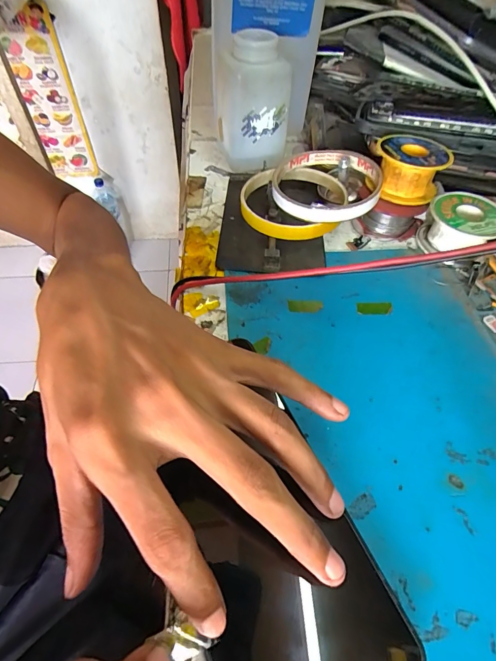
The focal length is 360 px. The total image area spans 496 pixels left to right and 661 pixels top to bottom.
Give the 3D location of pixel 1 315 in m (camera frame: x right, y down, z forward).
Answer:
(-1.072, -0.066, 1.572)

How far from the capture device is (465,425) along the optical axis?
0.647 feet

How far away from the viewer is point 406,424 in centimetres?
19.7

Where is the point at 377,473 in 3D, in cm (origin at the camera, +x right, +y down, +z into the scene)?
(6.4, 7.0, 18.1)

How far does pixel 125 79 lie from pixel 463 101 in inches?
48.64

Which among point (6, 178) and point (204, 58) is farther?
point (204, 58)

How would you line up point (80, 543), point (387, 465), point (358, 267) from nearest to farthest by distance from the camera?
point (80, 543)
point (387, 465)
point (358, 267)

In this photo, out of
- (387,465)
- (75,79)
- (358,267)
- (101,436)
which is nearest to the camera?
(101,436)

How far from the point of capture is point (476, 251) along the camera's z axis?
18.9 centimetres

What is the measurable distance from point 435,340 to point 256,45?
24.9cm

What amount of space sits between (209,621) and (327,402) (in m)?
0.09

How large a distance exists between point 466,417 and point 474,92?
0.25m

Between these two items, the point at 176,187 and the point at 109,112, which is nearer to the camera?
the point at 109,112

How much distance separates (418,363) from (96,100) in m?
1.42

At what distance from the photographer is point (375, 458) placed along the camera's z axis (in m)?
0.18

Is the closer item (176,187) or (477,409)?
(477,409)

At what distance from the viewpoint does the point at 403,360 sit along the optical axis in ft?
0.72

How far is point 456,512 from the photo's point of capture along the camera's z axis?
0.17 m

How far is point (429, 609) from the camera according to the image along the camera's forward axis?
150mm

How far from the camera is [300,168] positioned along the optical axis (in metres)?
0.31

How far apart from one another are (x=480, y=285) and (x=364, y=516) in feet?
0.60

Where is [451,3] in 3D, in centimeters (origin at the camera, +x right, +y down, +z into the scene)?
(16.3, -26.3, 29.3)

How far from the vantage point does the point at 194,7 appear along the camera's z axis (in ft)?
3.88
